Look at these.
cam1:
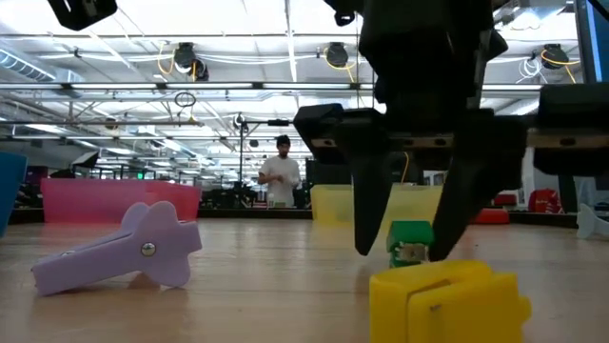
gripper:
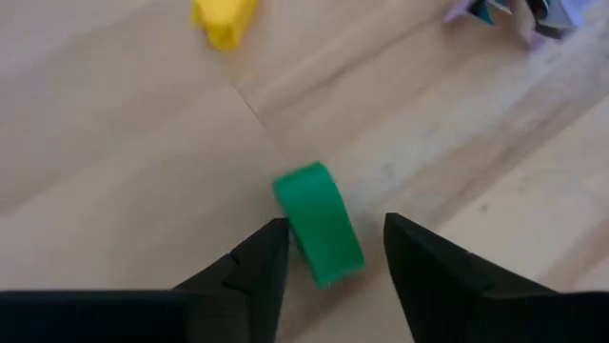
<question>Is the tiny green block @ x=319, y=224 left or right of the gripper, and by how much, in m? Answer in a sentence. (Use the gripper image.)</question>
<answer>The left-right offset of the tiny green block @ x=319, y=224 with respect to the end effector is 0.006 m to the left.</answer>
